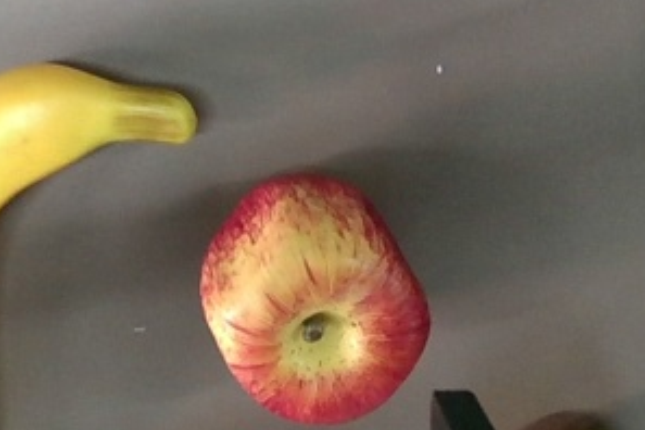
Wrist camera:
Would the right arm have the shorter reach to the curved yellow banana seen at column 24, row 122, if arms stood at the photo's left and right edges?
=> No.
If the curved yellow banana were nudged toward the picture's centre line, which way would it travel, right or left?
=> Right.
